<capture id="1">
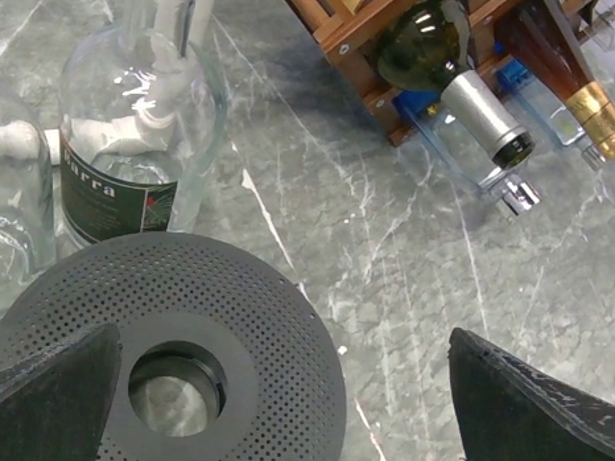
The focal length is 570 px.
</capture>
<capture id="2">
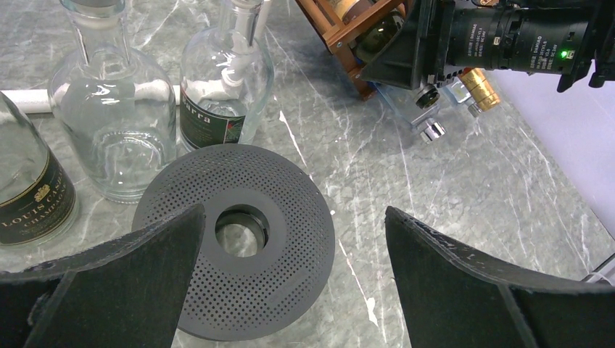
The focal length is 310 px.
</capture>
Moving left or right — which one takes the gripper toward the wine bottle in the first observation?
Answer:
right
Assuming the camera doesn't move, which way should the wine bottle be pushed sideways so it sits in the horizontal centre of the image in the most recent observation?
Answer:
right
